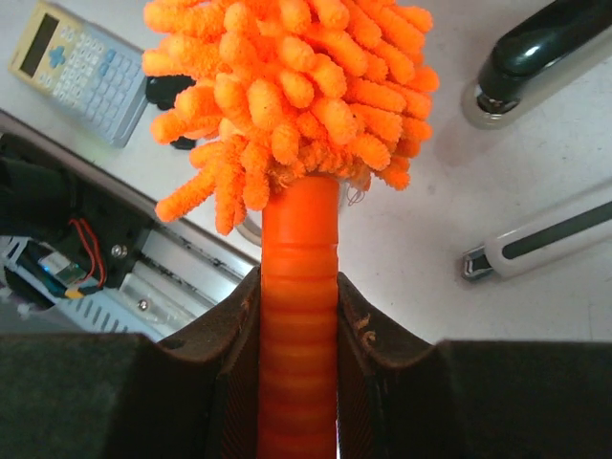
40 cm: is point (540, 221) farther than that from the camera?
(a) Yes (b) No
(b) No
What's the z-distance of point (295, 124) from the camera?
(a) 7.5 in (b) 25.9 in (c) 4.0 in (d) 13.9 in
(c) 4.0 in
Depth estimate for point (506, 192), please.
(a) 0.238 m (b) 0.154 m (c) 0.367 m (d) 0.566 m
(a) 0.238 m
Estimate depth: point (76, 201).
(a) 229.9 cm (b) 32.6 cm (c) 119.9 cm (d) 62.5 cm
(b) 32.6 cm
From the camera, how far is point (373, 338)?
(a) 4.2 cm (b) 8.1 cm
(b) 8.1 cm
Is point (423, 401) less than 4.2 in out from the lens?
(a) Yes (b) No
(a) Yes
